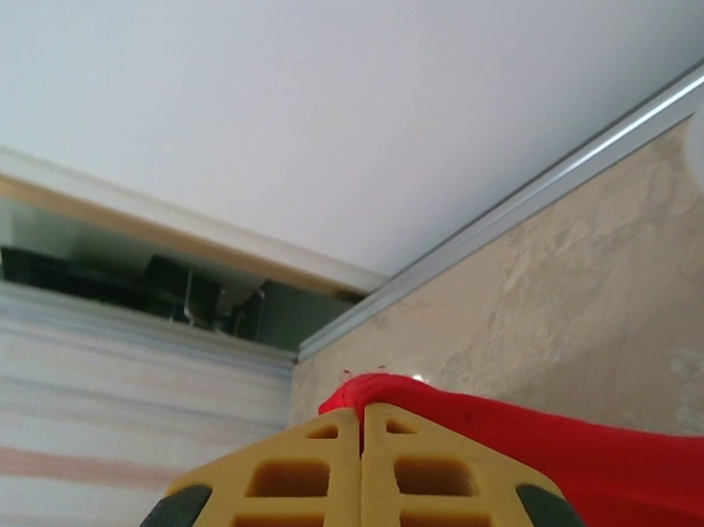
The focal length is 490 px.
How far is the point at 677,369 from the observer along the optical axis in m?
0.347

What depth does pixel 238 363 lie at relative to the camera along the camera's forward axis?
1000 mm

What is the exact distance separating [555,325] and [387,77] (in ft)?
0.972

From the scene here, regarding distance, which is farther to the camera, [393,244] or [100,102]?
[393,244]

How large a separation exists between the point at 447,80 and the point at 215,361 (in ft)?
2.356

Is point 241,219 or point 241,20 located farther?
point 241,219

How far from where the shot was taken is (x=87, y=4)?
0.449 metres

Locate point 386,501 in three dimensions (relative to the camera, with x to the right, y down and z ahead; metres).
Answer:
(0.004, 0.029, 0.061)

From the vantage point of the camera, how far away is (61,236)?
361.5 centimetres

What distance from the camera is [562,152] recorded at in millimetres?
568

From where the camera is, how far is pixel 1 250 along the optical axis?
3561mm

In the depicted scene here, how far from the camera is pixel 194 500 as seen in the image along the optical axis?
62mm

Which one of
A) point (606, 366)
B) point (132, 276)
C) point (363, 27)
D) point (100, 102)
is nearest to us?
point (606, 366)

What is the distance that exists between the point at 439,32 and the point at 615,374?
1.106ft

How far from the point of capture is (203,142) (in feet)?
1.976

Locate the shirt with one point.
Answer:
(564, 454)

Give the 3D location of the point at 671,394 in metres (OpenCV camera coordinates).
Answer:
(0.229, 0.094, 0.346)

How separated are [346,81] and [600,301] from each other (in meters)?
0.326
